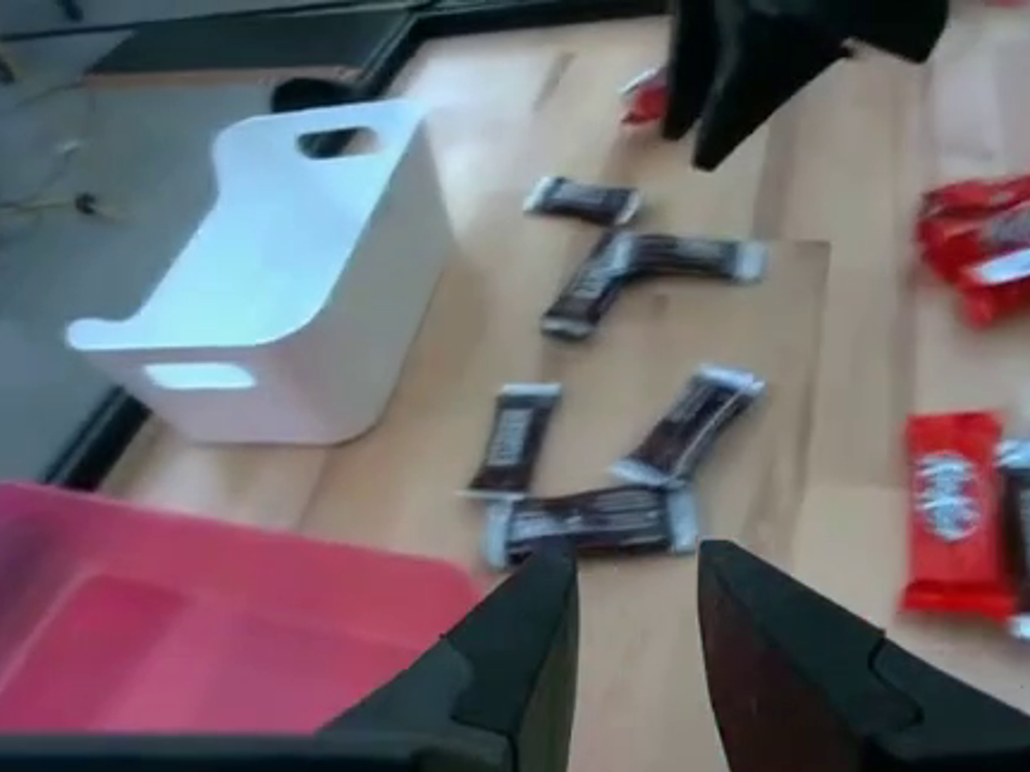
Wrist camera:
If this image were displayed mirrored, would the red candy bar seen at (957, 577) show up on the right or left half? Left
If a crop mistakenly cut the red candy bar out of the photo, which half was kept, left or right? Left
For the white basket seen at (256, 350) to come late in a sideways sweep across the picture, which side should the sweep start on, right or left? Right
